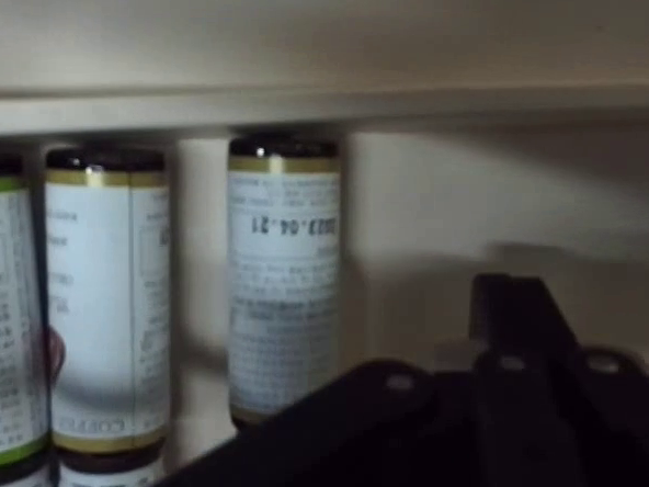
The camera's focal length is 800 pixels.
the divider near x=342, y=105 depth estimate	16.4 cm.
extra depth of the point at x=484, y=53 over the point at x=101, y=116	3.5 cm.
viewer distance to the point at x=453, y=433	12.1 cm.
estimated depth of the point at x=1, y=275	15.3 cm.
